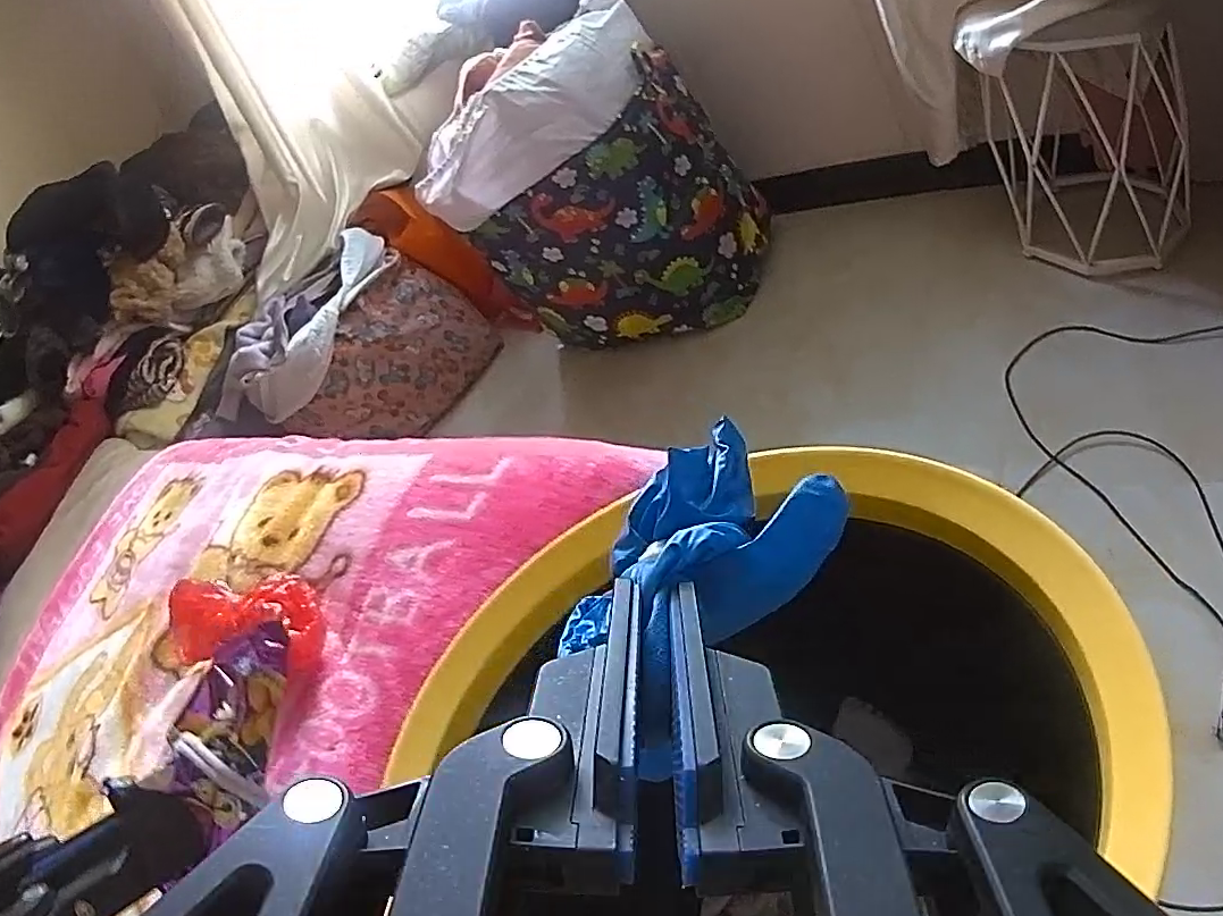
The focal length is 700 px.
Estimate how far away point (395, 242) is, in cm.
154.6
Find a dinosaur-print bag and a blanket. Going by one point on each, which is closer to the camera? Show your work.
Dinosaur-print bag: pixel (647, 236), depth: about 117.0 cm
Blanket: pixel (402, 534), depth: about 39.4 cm
Comparison: 39.4 < 117.0
Closer to the camera: blanket
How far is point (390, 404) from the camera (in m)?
1.45
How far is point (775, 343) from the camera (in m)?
1.21
